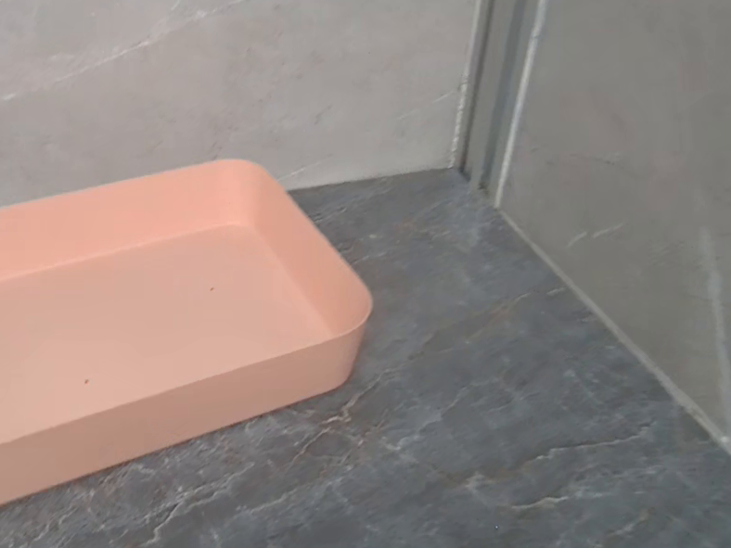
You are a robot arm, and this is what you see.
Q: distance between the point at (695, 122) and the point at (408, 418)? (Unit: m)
0.231 meters.
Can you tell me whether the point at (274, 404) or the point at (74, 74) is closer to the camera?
The point at (274, 404).
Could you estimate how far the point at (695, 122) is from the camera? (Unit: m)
0.394 meters.
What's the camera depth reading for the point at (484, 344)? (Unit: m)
0.381 meters.
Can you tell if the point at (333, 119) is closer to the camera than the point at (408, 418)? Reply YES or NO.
NO.
